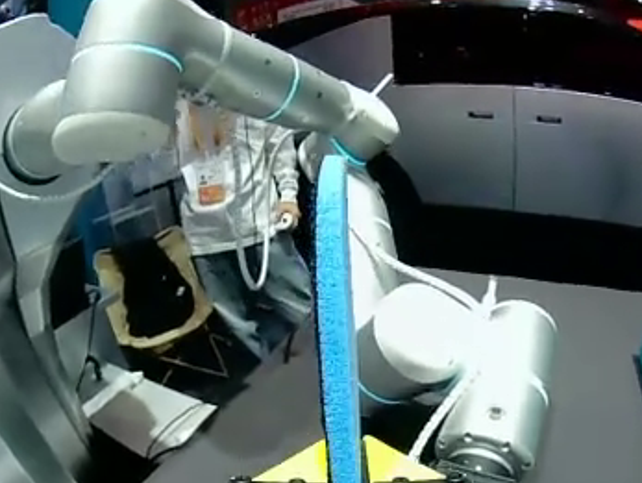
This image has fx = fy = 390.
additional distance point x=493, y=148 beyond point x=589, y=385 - 1795mm
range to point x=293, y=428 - 474mm
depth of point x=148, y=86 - 325mm
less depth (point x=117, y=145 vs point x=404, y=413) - point x=117, y=145
